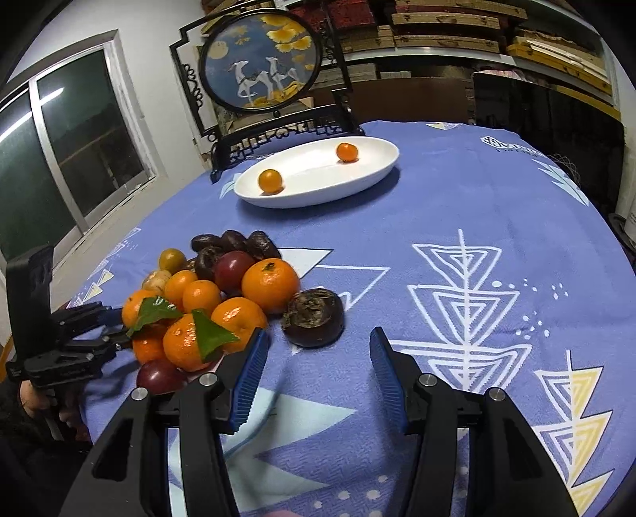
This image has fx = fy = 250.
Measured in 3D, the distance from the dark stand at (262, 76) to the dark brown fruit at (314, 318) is 60.0cm.
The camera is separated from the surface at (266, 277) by 17.3cm.
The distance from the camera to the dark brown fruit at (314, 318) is 15.2cm.
